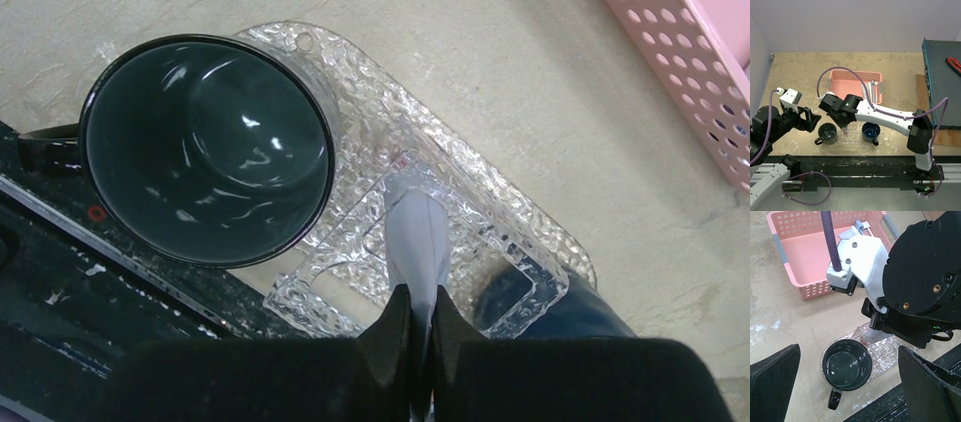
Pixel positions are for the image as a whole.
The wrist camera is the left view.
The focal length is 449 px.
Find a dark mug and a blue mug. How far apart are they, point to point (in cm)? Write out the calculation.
Dark mug: at (206, 148), depth ≈ 23.9 cm
Blue mug: at (562, 313), depth ≈ 22.8 cm
Offset in the image plane ≈ 20.6 cm
Depth offset = 23.9 - 22.8 = 1.1 cm
Distance = sqrt(offset in the image plane^2 + depth offset^2) = sqrt(20.6^2 + 1.1^2) = 20.6 cm
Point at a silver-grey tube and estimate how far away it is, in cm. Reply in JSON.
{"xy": [417, 236], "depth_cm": 15.3}
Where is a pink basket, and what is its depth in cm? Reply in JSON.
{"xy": [695, 71], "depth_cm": 22.1}
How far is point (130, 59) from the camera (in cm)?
15.0
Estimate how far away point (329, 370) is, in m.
0.04
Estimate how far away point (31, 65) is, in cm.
23.0
